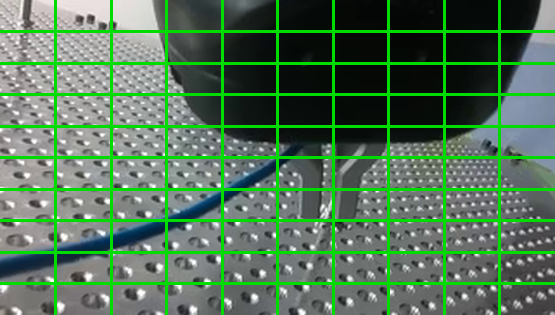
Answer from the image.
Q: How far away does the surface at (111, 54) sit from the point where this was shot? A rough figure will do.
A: I'd estimate 540 millimetres.
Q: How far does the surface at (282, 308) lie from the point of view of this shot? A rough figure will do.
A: Approximately 206 millimetres.
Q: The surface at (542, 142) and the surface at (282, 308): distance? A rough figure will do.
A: 793 millimetres
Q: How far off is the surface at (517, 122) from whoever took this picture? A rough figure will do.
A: Close to 904 millimetres.
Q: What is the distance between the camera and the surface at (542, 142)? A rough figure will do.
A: 865 millimetres.
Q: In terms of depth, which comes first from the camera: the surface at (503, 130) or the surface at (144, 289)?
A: The surface at (144, 289) is nearer.
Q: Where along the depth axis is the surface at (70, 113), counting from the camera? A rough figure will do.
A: Estimated at 348 millimetres.
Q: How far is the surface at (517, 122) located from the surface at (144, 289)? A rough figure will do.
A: It comes to 855 millimetres.
